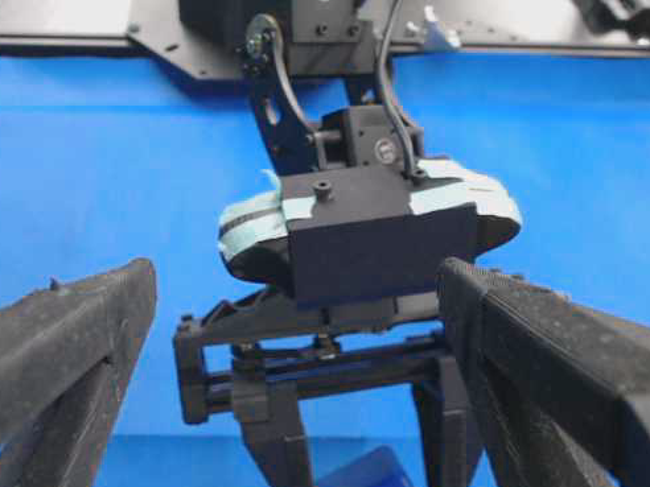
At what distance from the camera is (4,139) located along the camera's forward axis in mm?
564

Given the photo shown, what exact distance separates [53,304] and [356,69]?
0.20 m

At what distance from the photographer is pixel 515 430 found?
0.13 m

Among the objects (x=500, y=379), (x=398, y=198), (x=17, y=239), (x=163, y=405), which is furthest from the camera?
(x=17, y=239)

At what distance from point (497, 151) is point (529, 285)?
1.499 ft

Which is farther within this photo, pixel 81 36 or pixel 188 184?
pixel 81 36

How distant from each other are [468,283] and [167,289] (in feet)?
1.17

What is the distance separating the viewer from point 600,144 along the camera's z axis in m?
0.60

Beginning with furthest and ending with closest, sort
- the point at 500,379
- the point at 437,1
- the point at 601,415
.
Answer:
the point at 437,1 > the point at 500,379 > the point at 601,415

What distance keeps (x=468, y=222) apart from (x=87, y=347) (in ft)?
0.48

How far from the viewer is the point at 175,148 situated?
1.859ft

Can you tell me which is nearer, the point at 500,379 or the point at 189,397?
the point at 500,379

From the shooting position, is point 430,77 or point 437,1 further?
point 437,1

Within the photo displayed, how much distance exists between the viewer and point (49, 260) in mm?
493

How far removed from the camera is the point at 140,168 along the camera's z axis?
1.808 feet

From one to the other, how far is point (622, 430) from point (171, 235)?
44.0 centimetres

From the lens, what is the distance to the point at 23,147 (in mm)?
560

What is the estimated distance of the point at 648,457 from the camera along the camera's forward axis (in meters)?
0.09

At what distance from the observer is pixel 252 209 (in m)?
0.27

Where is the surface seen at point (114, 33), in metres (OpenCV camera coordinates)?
(-0.159, -0.159, 0.630)

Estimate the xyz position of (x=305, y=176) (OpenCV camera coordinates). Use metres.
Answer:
(-0.006, -0.021, 0.265)

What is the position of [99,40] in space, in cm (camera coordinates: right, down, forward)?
(-16.9, -15.3, 62.4)

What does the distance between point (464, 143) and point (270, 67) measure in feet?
1.00
